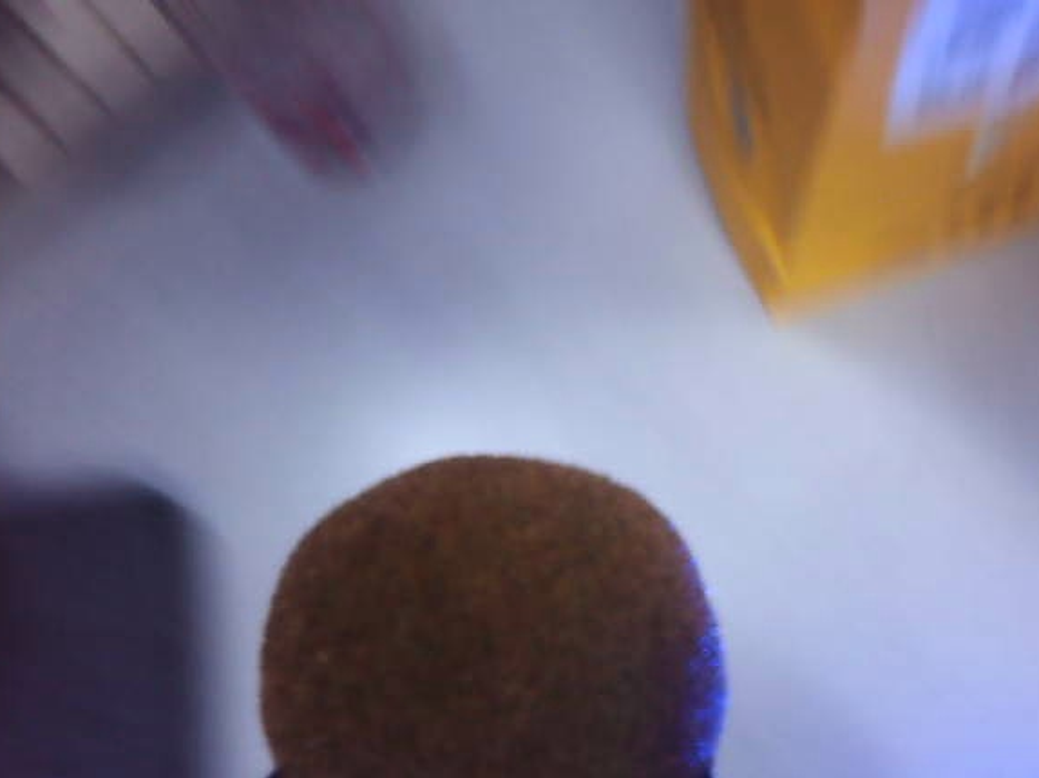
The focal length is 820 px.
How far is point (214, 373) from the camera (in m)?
0.335
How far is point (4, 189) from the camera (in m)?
0.356
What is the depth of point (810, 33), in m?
0.174
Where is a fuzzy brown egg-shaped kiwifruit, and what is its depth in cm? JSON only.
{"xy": [493, 679], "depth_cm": 7.4}
